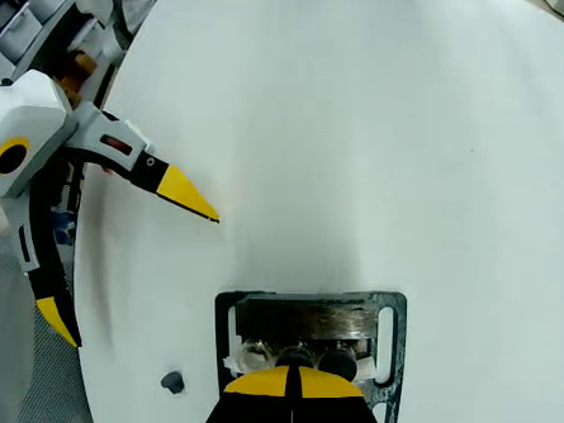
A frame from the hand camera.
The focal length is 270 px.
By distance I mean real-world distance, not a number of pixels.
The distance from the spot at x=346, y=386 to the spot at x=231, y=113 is 22.7 centimeters.
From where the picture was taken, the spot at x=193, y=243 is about 20.8 centimeters away.
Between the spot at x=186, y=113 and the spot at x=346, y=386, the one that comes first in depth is the spot at x=346, y=386.
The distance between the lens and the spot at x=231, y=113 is 23.2 centimeters.
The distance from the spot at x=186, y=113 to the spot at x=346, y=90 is 15.2 centimeters.
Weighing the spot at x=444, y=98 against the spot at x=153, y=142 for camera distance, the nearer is the spot at x=444, y=98.
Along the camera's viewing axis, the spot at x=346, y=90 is 21.9 centimeters out.
